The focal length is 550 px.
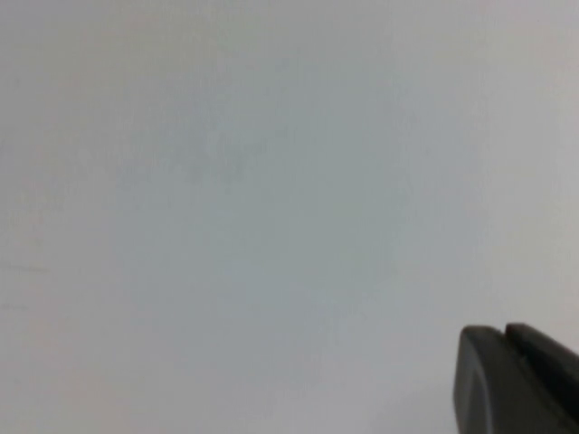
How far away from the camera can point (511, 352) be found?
3.78 inches

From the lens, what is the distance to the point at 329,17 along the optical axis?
0.927ft

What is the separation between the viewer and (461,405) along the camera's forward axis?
0.109 meters

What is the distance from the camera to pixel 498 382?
8.6 centimetres

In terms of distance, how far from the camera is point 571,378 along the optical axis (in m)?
0.088

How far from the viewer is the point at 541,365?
0.306 ft

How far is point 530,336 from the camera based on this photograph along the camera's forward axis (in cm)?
10.3

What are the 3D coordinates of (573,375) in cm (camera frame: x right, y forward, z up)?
(4.6, 8.8, -2.3)

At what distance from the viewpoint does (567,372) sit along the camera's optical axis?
0.294ft

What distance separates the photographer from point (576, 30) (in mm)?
287
